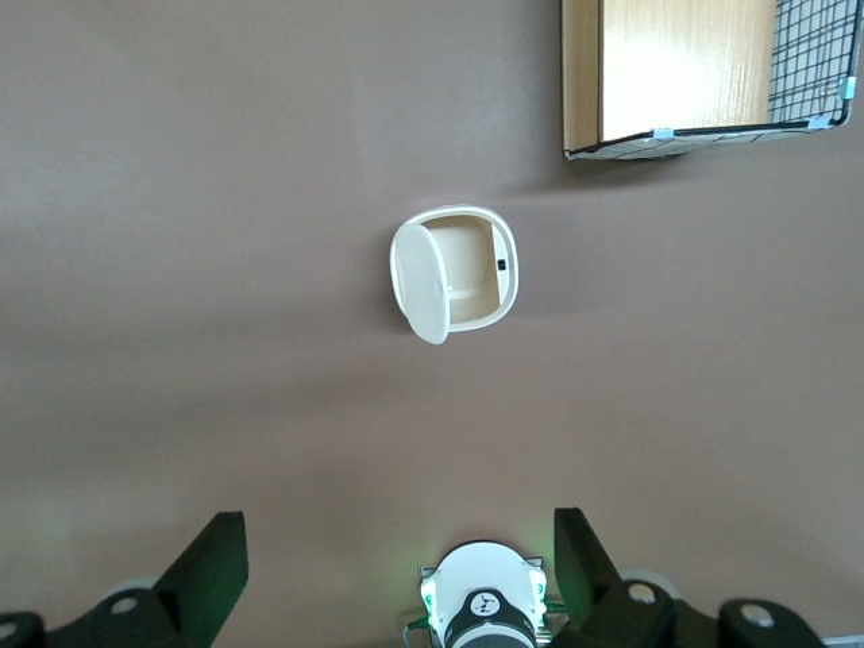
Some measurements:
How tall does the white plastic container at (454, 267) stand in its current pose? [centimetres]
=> About 17.0 cm.
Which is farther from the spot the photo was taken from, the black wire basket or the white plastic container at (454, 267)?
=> The white plastic container.
